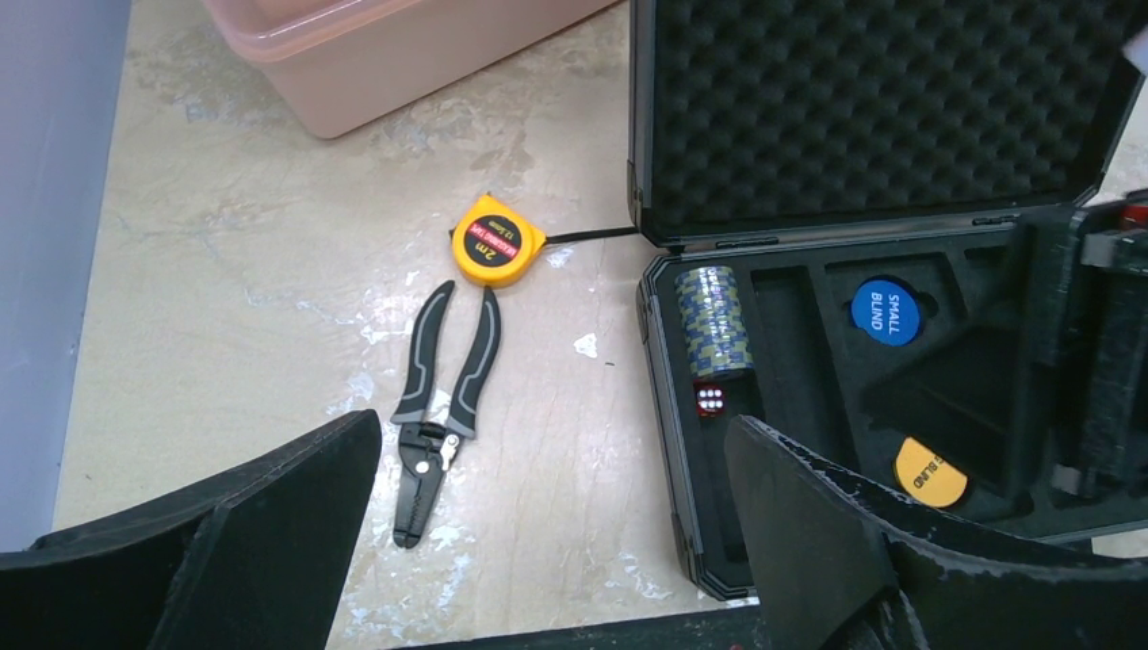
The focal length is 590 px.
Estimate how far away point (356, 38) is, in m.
0.36
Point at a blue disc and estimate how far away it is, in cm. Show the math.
Position in the image: (887, 312)
Endpoints: (854, 296), (918, 328)
Span in the image = sqrt((918 - 854)**2 + (328 - 296)**2) = 72 px
Physical span ~ 4.9 cm
Distance = focal length * physical span / span in the image = 590 * 4.9 / 72 = 40.2 cm
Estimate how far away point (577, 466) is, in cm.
39.0
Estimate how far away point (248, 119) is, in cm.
44.4
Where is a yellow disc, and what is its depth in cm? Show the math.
Position in the image: (930, 480)
Endpoints: (898, 457), (958, 499)
Span in the image = sqrt((958 - 898)**2 + (499 - 457)**2) = 73 px
Physical span ~ 4.6 cm
Distance = focal length * physical span / span in the image = 590 * 4.6 / 73 = 37.2 cm
